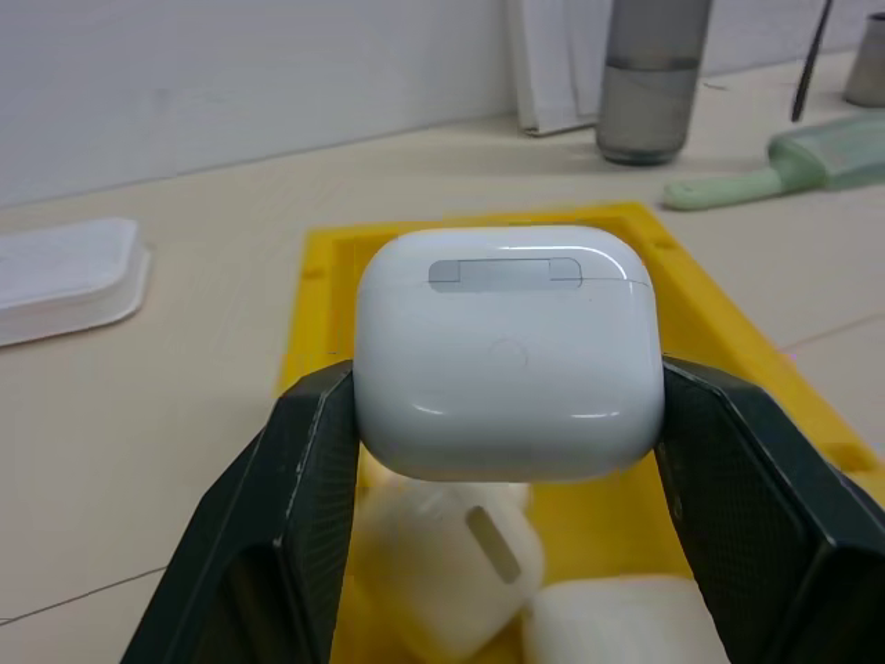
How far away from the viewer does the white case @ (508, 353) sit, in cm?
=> approximately 8.6 centimetres
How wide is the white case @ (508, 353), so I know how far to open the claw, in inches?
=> approximately 2.0 inches
